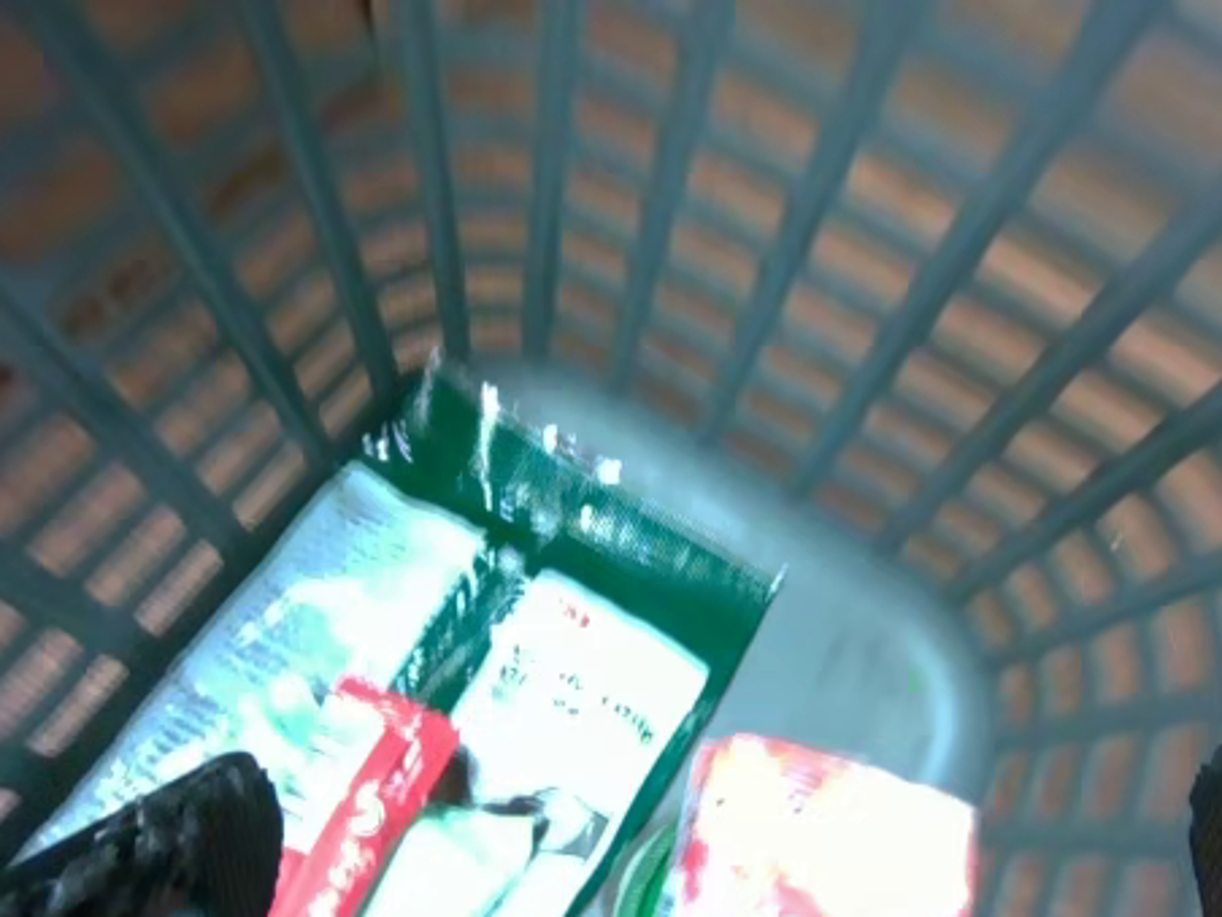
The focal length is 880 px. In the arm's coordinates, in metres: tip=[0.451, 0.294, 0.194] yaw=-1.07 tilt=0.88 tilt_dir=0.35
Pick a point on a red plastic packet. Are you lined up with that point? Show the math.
Red plastic packet: pixel (347, 820)
Going straight down, the gripper lands at: (621, 843)
Gap right in the picture ≈ -0.066 m
Gap up in the picture ≈ 0.002 m
Picture right, in the arm's axes = (cos(yaw), sin(yaw)) = (cos(-1.07), sin(-1.07)) = (0.480, -0.877)
Picture up, in the arm's axes = (-sin(yaw), cos(yaw)) = (0.877, 0.480)
Move = gap right * picture right + gap up * picture up = -0.066 * (0.480, -0.877) + 0.002 * (0.877, 0.480) = (-0.030, 0.059) m
Goal = tip + move = (0.451, 0.294) + (-0.030, 0.059) = (0.421, 0.353) m
Distance to move = sqrt((-0.030)^2 + 0.059^2) = 0.066 m
Lined up (within 0.02 m)? 0.066 >= 0.02, so no
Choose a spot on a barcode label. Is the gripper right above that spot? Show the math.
Barcode label: pixel (347, 731)
Going straight down, the gripper lands at: (621, 843)
Gap right in the picture ≈ -0.070 m
Gap up in the picture ≈ 0.022 m
Picture right, in the arm's axes = (cos(yaw), sin(yaw)) = (cos(-1.07), sin(-1.07)) = (0.480, -0.877)
Picture up, in the arm's axes = (-sin(yaw), cos(yaw)) = (0.877, 0.480)
Move = gap right * picture right + gap up * picture up = -0.070 * (0.480, -0.877) + 0.022 * (0.877, 0.480) = (-0.014, 0.072) m
Goal = tip + move = (0.451, 0.294) + (-0.014, 0.072) = (0.437, 0.366) m
Distance to move = sqrt((-0.014)^2 + 0.072^2) = 0.073 m
Lined up (within 0.02 m)? 0.073 >= 0.02, so no
